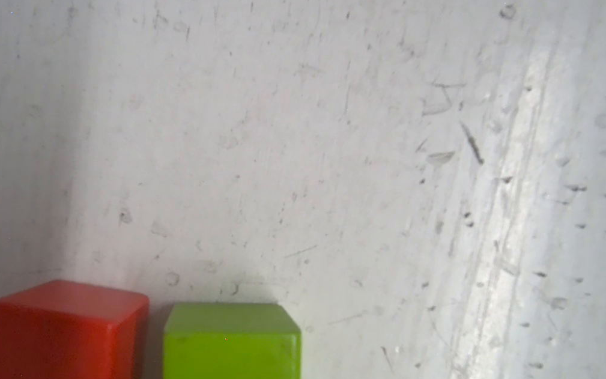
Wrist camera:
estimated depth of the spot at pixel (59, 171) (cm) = 11
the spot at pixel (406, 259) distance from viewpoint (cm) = 12
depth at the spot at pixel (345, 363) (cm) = 11
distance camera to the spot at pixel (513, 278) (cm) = 12
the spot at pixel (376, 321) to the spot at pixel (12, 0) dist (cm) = 13
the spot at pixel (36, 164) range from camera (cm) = 11
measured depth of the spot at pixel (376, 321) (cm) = 11
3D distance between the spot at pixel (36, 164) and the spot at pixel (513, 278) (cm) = 14
